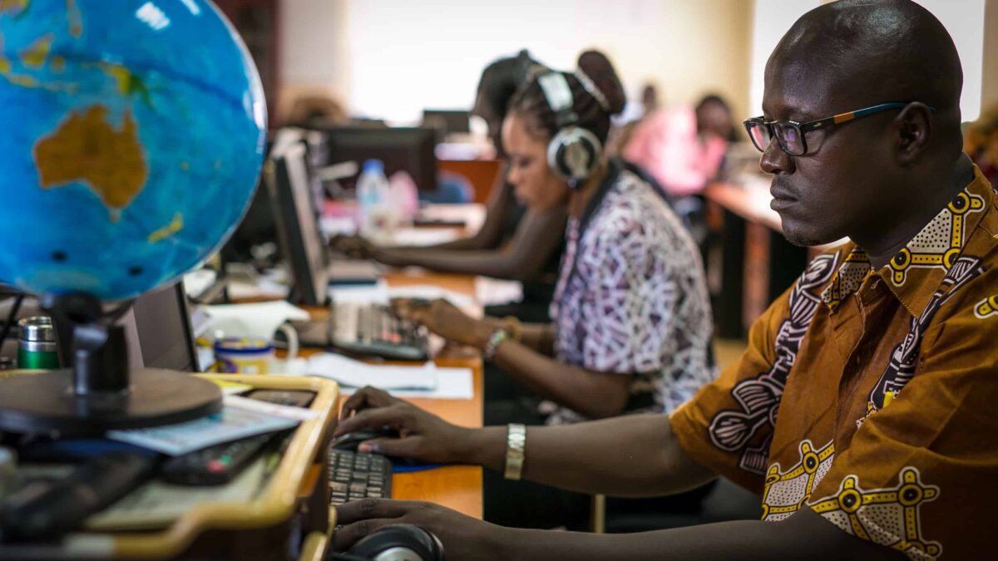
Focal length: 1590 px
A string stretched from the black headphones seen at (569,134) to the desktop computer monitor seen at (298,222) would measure 50 centimetres.
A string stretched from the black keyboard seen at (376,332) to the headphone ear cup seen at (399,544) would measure 102 centimetres.
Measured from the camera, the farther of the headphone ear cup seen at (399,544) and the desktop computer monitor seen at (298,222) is the desktop computer monitor.
